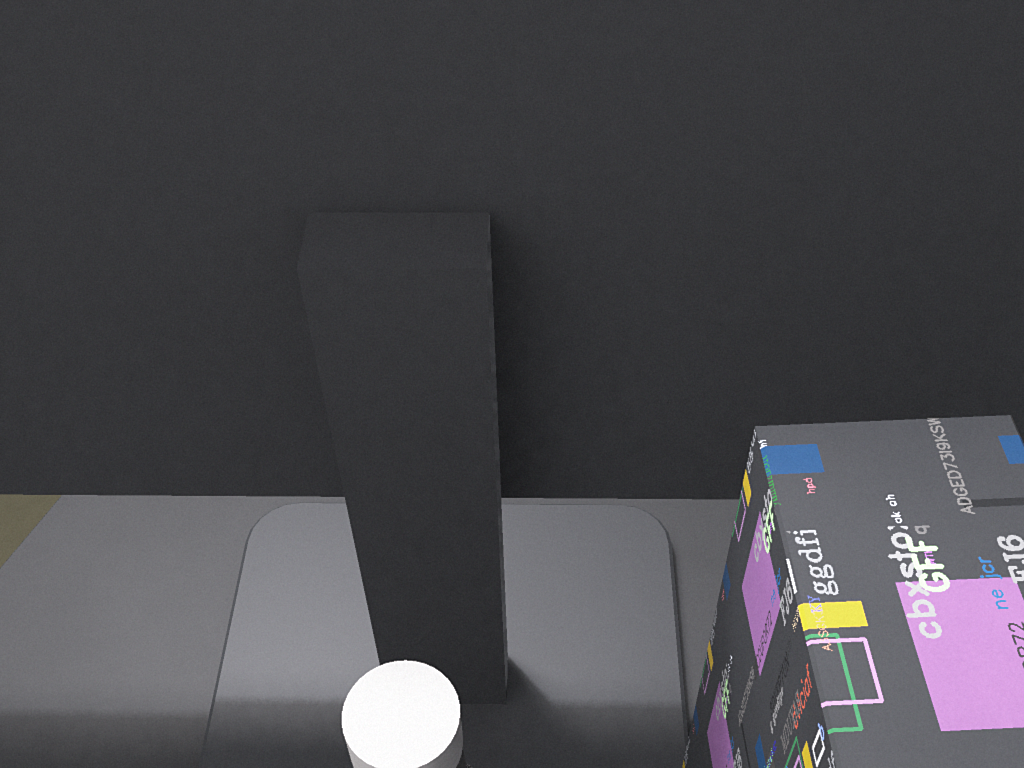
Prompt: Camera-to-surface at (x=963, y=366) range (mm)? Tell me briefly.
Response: About 399 mm.

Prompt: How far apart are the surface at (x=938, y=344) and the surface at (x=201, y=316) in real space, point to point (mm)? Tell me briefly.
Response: Around 248 mm.

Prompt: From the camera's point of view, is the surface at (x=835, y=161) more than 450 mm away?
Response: no

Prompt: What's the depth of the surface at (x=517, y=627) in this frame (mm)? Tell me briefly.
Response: Depth: 561 mm.

